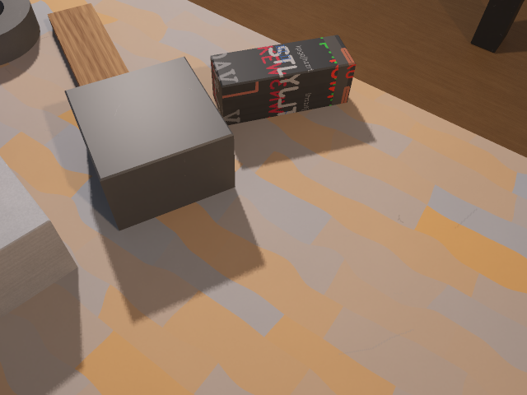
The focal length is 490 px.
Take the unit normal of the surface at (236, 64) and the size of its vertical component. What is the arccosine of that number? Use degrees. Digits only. 0
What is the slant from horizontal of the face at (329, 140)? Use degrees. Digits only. 0
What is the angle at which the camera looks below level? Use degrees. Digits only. 54
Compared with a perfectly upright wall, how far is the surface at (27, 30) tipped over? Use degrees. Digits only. 0
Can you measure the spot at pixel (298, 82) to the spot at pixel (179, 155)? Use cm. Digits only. 8.9
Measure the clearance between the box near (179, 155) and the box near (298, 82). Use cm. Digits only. 1.2
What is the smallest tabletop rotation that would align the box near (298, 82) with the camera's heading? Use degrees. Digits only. 71
